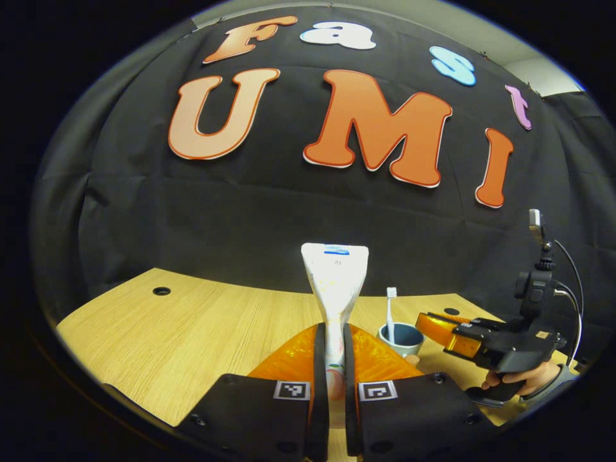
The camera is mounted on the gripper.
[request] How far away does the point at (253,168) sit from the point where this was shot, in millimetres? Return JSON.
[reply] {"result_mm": 487}
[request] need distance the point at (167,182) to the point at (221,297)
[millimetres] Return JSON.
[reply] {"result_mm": 423}
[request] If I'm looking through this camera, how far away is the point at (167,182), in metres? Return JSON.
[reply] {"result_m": 0.484}
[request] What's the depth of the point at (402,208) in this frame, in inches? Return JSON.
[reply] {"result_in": 21.2}
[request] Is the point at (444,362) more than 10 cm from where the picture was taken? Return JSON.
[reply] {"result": true}
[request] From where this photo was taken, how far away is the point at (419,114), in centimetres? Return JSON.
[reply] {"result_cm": 41.9}
